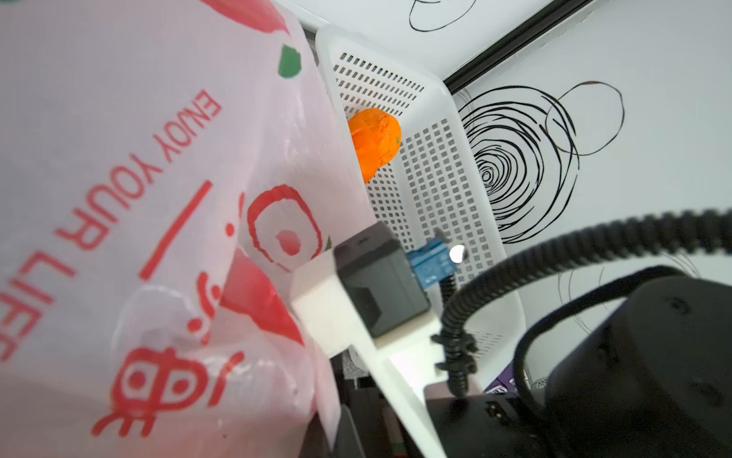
Pixel x=444, y=163 has a depth from the camera of 48.0cm.
Comparing pixel x=671, y=289 and pixel x=694, y=438, the more distant object is pixel x=671, y=289.
Seen from the camera, pixel x=476, y=152 lies further off than pixel x=597, y=51 by about 14.1cm.
The distance between the lens and pixel x=454, y=451 is 13.8cm.
The vector from pixel x=694, y=438 to pixel x=320, y=397 has a length of 9.7cm.
Relative to the camera, pixel x=320, y=397 sits at a depth of 8.4cm.
